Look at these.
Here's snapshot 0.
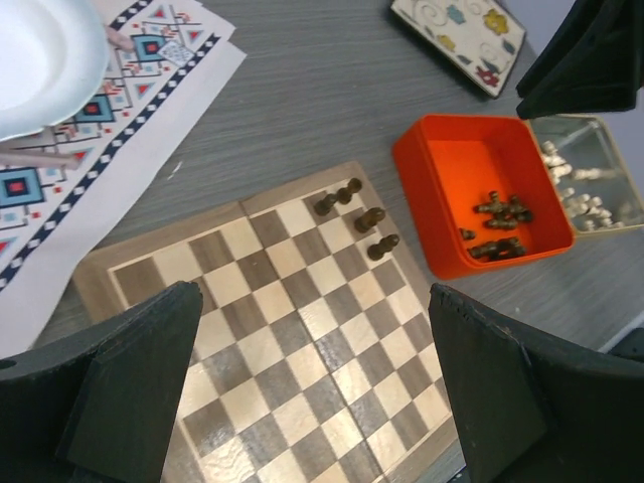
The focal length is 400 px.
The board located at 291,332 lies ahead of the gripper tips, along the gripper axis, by 7.5 centimetres.
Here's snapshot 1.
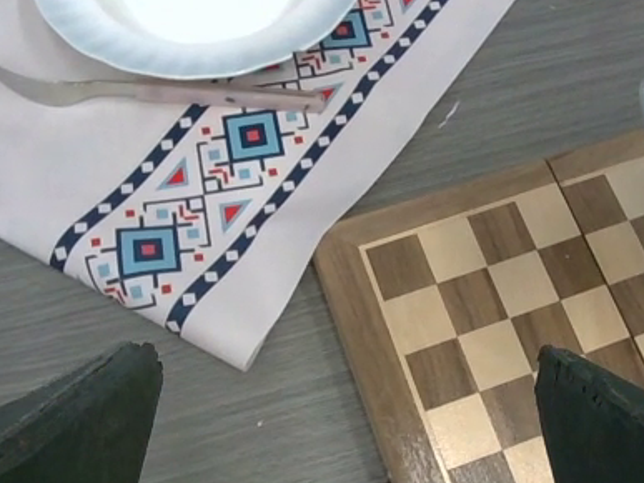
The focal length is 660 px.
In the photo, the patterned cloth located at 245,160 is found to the left of the gripper.
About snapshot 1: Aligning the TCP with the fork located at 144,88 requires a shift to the left.
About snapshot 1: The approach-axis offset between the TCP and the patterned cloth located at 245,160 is 22.4 centimetres.
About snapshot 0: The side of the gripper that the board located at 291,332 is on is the left.
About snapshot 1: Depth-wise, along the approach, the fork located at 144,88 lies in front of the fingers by 26.1 centimetres.
